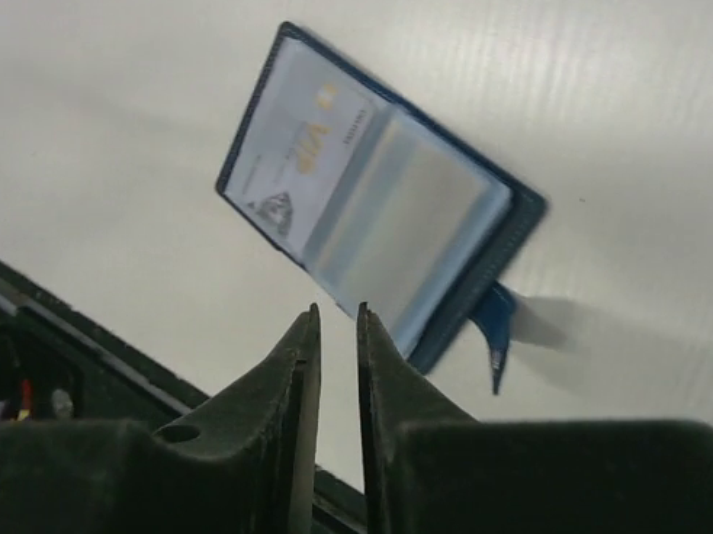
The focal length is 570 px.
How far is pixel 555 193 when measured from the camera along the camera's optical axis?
0.731 ft

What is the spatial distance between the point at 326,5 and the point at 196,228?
15.5 cm

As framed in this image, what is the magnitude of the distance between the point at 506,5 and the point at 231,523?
0.223 m

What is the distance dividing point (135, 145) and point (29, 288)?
7.95 inches

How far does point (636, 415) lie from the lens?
219mm

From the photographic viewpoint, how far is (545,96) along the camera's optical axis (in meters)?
0.219

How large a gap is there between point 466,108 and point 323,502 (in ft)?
0.759

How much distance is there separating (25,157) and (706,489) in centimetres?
52.5

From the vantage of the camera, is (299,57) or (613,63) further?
(299,57)

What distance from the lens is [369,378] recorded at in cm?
9.9

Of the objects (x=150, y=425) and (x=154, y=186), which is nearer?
(x=154, y=186)

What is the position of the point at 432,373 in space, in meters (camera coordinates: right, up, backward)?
(0.036, -0.050, -0.270)

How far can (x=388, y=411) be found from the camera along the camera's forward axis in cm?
8.4

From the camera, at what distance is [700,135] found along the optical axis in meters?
0.192

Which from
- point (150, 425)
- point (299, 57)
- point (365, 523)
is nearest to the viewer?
point (299, 57)

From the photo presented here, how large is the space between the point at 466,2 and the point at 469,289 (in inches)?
4.71

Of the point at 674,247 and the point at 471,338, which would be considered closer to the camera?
the point at 674,247

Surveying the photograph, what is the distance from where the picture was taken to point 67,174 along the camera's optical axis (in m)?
0.426

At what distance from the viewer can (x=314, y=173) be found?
0.277 metres

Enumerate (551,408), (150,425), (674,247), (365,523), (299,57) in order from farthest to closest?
1. (150,425)
2. (365,523)
3. (299,57)
4. (551,408)
5. (674,247)

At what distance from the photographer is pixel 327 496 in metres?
0.325

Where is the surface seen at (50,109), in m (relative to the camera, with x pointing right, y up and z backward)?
(-0.232, 0.119, -0.427)

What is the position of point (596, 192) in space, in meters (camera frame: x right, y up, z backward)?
(0.091, 0.028, -0.214)
